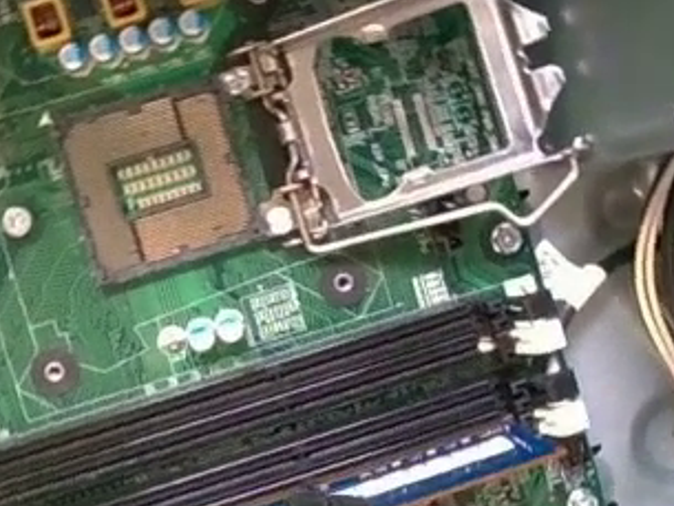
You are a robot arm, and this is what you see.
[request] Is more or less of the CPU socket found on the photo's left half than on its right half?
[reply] more
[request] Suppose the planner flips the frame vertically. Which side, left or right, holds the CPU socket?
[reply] left
